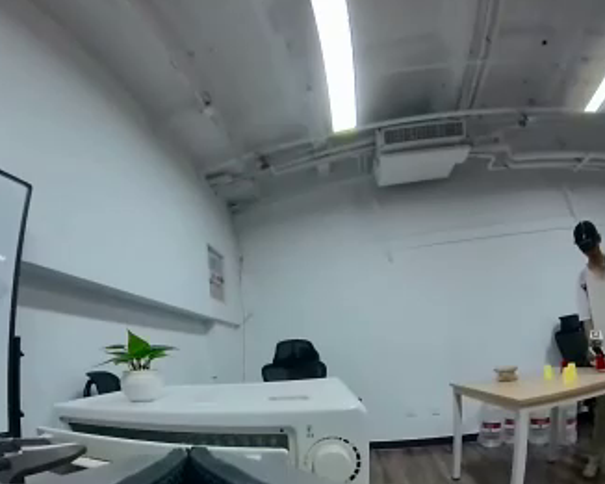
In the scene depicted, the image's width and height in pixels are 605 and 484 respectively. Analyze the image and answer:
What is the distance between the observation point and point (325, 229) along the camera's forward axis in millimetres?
3461

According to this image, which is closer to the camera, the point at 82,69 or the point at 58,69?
the point at 58,69

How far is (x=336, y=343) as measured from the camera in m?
2.999

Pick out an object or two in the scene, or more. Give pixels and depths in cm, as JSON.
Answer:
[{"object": "oven", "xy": [232, 412], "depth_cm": 25.4}]

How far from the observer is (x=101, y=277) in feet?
3.718

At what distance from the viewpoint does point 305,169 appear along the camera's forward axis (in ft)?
12.165

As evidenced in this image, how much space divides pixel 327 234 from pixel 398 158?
1101mm

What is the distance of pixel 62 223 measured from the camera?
3.143 ft

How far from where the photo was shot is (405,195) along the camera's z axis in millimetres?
3478

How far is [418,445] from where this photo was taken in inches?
99.86

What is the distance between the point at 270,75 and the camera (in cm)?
234.6

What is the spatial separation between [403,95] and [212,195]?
88.56 inches

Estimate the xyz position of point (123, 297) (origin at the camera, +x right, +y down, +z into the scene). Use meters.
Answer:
(-1.028, 0.297, 1.384)

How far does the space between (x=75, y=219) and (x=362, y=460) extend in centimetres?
142.3

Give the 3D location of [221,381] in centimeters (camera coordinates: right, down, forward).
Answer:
(-73.5, 136.9, 246.9)

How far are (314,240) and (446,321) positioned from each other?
1.674 meters

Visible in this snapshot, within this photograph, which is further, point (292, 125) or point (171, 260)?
point (292, 125)

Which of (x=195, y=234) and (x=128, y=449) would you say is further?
(x=195, y=234)
